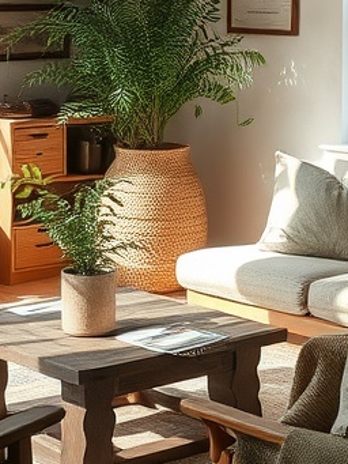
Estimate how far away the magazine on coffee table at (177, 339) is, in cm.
446.9
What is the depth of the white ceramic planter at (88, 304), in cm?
449.2
